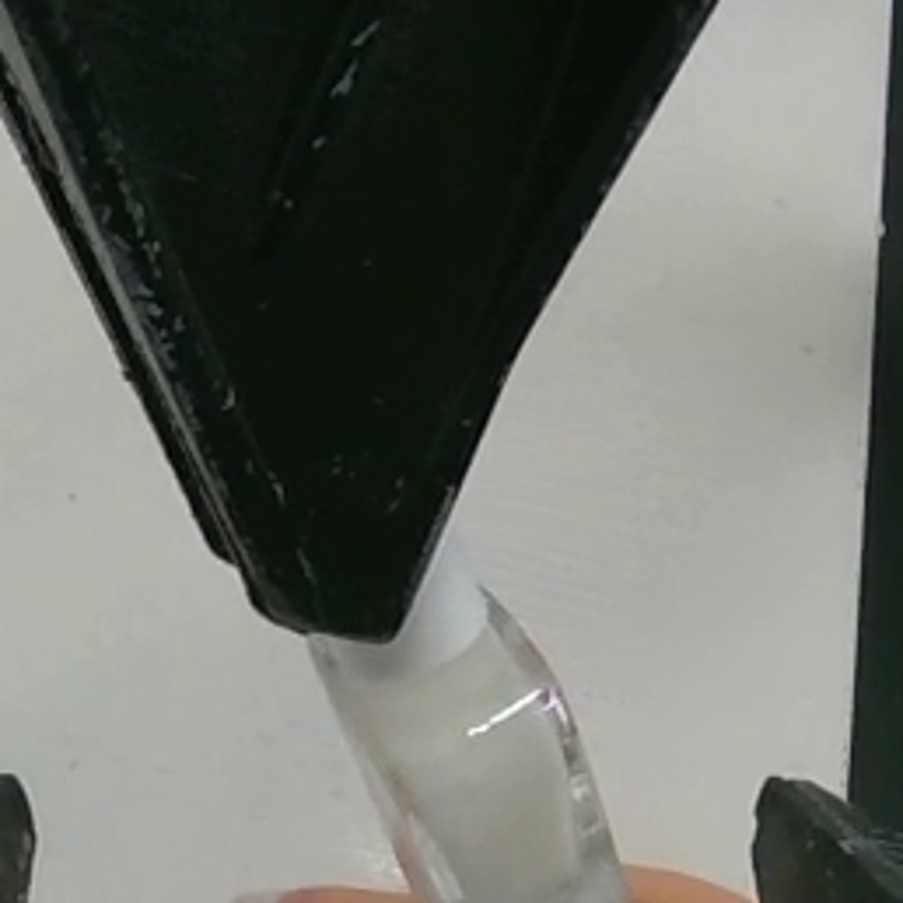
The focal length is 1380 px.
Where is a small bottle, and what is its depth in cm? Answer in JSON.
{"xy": [453, 712], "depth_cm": 13.3}
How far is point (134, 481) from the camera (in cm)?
45.7
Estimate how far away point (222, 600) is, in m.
0.435
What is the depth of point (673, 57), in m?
0.103
